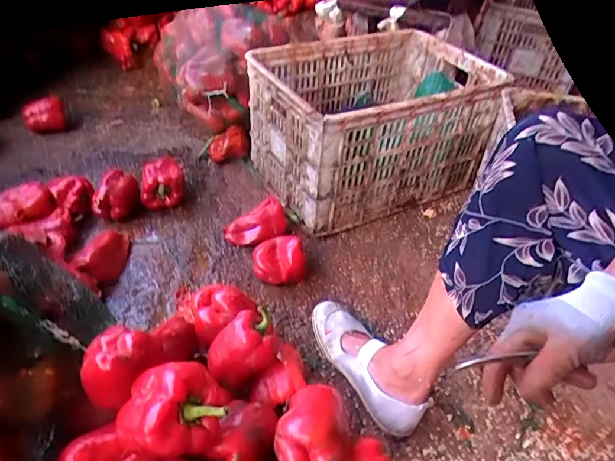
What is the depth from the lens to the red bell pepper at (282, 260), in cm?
91.2
